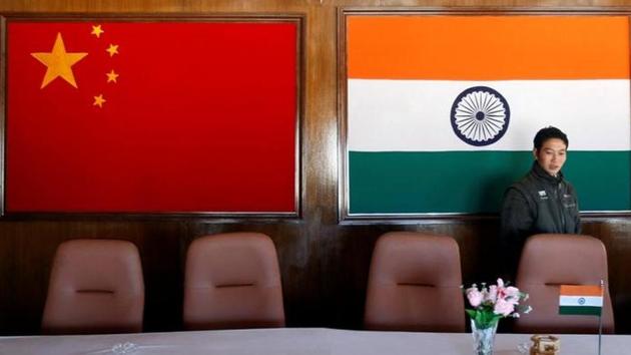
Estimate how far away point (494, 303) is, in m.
1.82
